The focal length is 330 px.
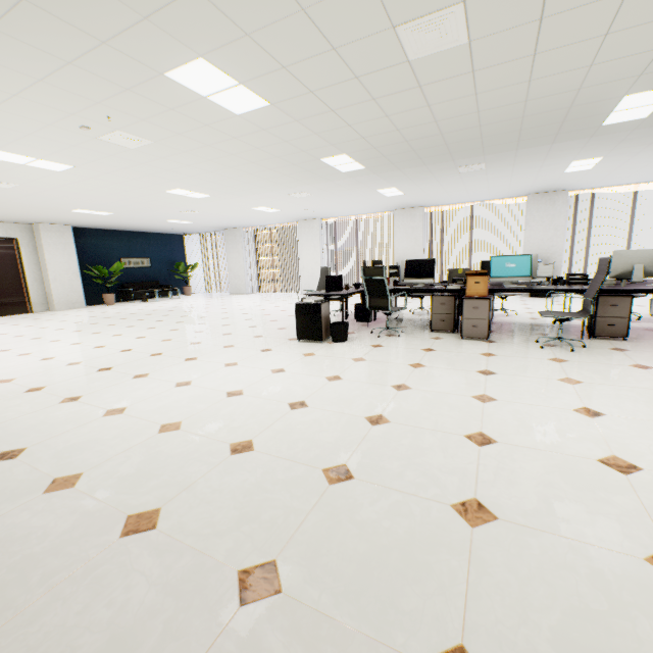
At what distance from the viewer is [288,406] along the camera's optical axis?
294 centimetres

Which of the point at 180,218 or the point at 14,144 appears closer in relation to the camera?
the point at 14,144

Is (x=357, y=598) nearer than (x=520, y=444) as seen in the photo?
Yes

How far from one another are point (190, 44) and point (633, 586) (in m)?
4.15

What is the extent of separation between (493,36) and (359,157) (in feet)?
10.1

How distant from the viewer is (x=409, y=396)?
10.0 feet

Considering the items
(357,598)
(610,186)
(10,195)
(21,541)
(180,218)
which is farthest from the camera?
(180,218)

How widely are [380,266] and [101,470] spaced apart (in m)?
4.19

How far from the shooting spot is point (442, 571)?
1.33 meters

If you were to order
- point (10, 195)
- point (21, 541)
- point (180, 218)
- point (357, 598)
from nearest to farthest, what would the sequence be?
1. point (357, 598)
2. point (21, 541)
3. point (10, 195)
4. point (180, 218)

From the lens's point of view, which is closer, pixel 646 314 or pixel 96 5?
pixel 96 5

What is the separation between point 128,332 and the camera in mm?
6949

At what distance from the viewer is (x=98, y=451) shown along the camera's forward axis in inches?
92.0

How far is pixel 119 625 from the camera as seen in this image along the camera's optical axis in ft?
3.86

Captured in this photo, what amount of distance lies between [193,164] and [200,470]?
5.30 metres

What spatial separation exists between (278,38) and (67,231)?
1289 centimetres

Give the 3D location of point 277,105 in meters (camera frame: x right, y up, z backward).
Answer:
(-0.55, 2.47, -3.64)

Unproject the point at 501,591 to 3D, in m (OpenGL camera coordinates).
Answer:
(0.66, -1.01, -1.24)

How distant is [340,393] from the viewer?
3.19 meters

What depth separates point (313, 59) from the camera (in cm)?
285

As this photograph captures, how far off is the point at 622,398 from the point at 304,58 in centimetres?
403

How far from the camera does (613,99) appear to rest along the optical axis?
3.84 metres

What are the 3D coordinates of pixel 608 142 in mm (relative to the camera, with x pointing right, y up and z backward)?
(4617, 3014, -5344)
